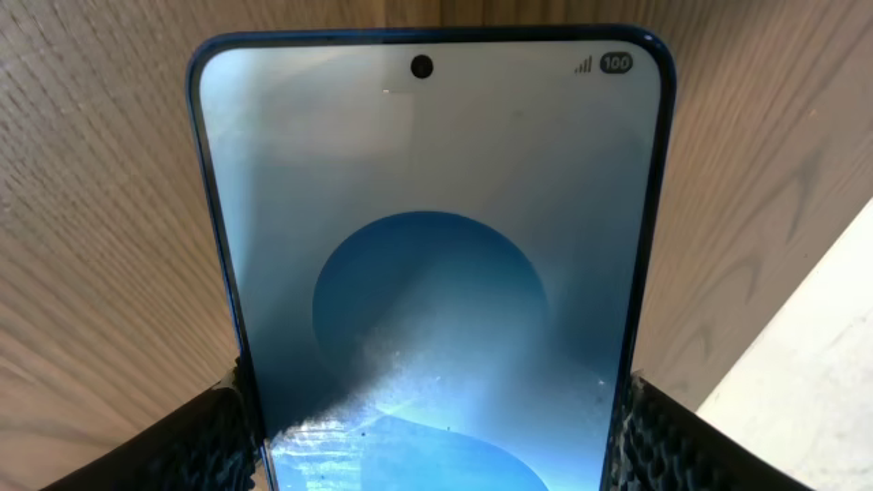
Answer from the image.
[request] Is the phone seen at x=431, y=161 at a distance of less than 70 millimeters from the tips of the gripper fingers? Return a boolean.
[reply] True
